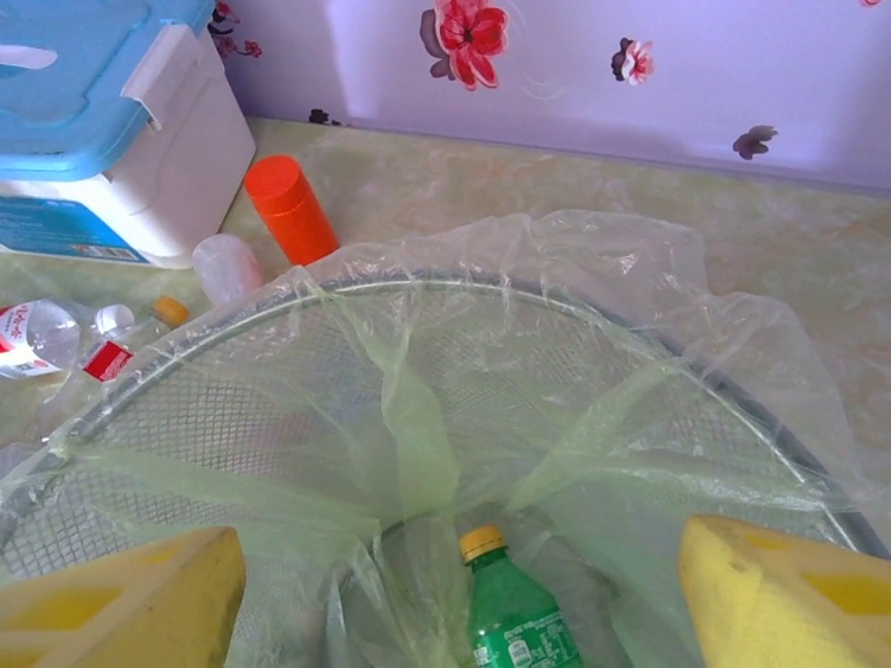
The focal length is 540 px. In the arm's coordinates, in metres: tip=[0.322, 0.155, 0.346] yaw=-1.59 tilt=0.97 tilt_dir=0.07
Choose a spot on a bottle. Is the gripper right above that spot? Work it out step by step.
Bottle: pixel (518, 629)
Where the gripper would land: (519, 620)
Gap right in the picture ~ -0.001 m
Gap up in the picture ~ -0.005 m
Picture right, in the arm's axes = (cos(yaw), sin(yaw)) = (cos(-1.59), sin(-1.59)) = (-0.019, -1.000)
Picture up, in the arm's axes = (-sin(yaw), cos(yaw)) = (1.000, -0.019)
Move = gap right * picture right + gap up * picture up = -0.001 * (-0.019, -1.000) + (-0.005) * (1.000, -0.019) = (-0.005, 0.001) m
New position = tip + move = (0.322, 0.155) + (-0.005, 0.001) = (0.317, 0.156) m
Length of the move = sqrt((-0.005)**2 + 0.001**2) = 0.005 m
Lined up (within 0.02 m)? 0.005 < 0.02, so yes
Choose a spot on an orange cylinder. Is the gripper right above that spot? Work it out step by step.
Orange cylinder: pixel (276, 184)
Where the gripper would land: (519, 620)
Gap right in the picture ~ -0.175 m
Gap up in the picture ~ 0.328 m
Picture right, in the arm's axes = (cos(yaw), sin(yaw)) = (cos(-1.59), sin(-1.59)) = (-0.019, -1.000)
Picture up, in the arm's axes = (-sin(yaw), cos(yaw)) = (1.000, -0.019)
Move = gap right * picture right + gap up * picture up = -0.175 * (-0.019, -1.000) + 0.328 * (1.000, -0.019) = (0.331, 0.169) m
New position = tip + move = (0.322, 0.155) + (0.331, 0.169) = (0.653, 0.324) m
Length of the move = sqrt(0.331**2 + 0.169**2) = 0.372 m
Lined up (within 0.02 m)? 0.372 >= 0.02, so no
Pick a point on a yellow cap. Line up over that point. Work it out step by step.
Yellow cap: pixel (483, 539)
Where the gripper would land: (519, 620)
Gap right in the picture ~ -0.021 m
Gap up in the picture ~ 0.052 m
Picture right, in the arm's axes = (cos(yaw), sin(yaw)) = (cos(-1.59), sin(-1.59)) = (-0.019, -1.000)
Picture up, in the arm's axes = (-sin(yaw), cos(yaw)) = (1.000, -0.019)
Move = gap right * picture right + gap up * picture up = -0.021 * (-0.019, -1.000) + 0.052 * (1.000, -0.019) = (0.052, 0.020) m
New position = tip + move = (0.322, 0.155) + (0.052, 0.020) = (0.374, 0.175) m
Length of the move = sqrt(0.052**2 + 0.020**2) = 0.056 m
Lined up already (within 0.02 m)? 0.056 >= 0.02, so no
